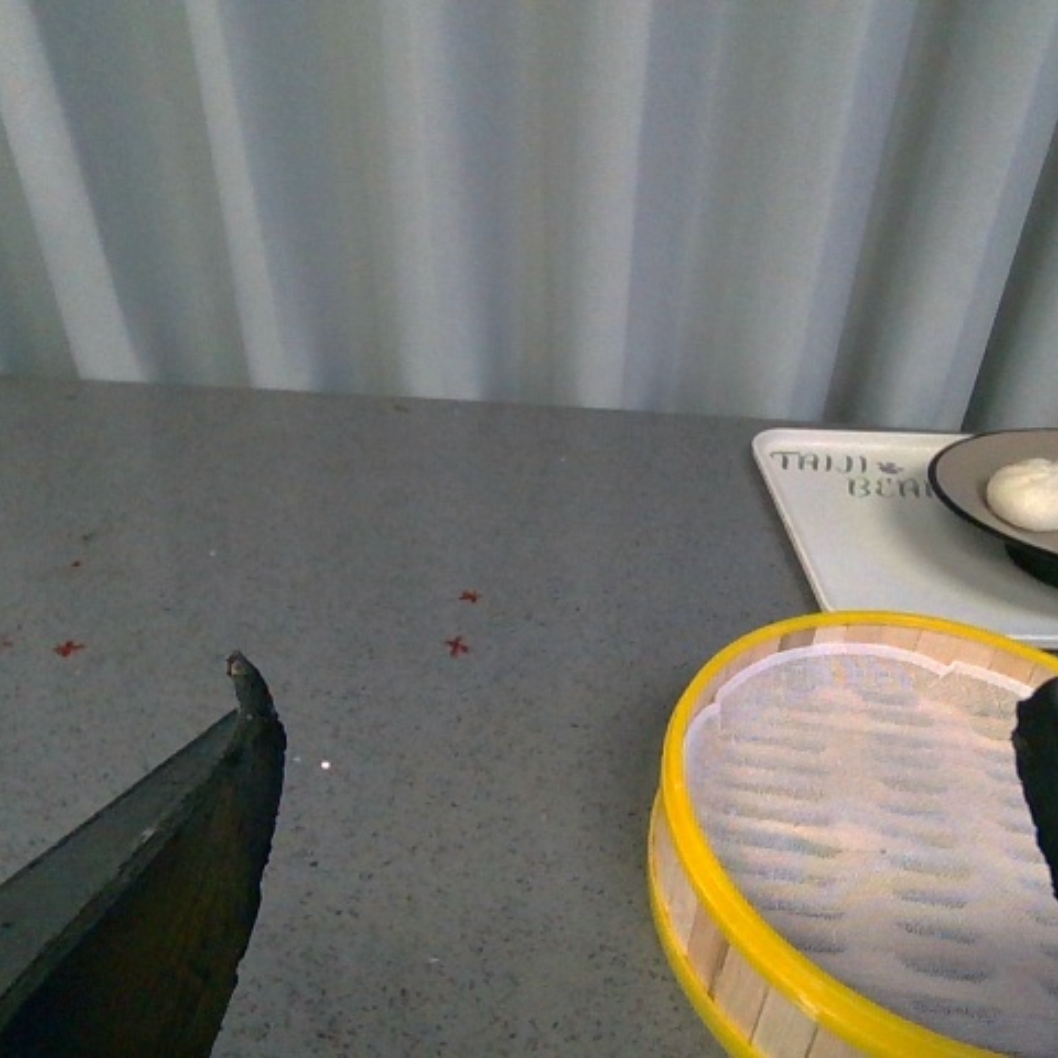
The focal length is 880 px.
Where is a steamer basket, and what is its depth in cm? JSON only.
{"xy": [763, 992], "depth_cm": 27.0}
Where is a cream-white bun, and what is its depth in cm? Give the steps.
Location: (1032, 494)
Edge pixels: (1035, 459), (1035, 530)
Size in the image = 530 − 459 = 71 px
True size ≈ 4.9 cm
Depth = focal length × true size ÷ size in the image = 880 × 4.9 ÷ 71 = 60.7 cm
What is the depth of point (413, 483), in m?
0.651
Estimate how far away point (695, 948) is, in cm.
30.1
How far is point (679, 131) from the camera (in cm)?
65.8
